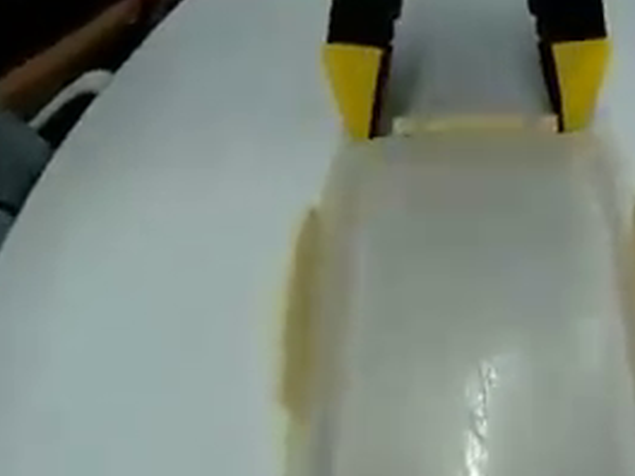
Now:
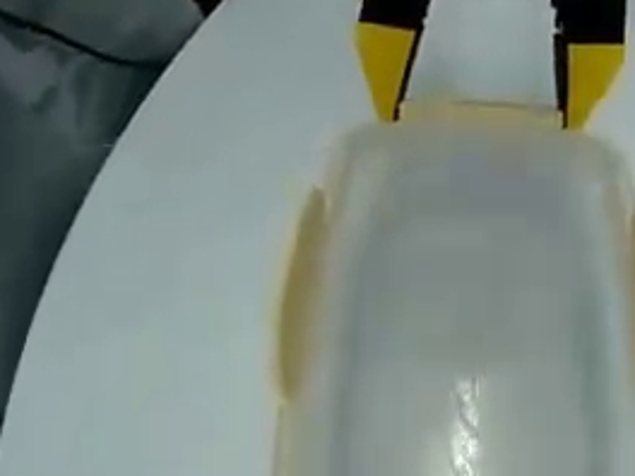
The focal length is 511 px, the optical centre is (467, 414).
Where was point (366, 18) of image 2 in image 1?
moved
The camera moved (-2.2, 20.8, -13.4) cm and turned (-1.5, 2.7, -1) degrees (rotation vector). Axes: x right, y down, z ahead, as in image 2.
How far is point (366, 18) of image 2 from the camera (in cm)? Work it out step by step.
Match in image 1: it moved, so can't triangulate
Estimated depth ≈ 12.9 cm
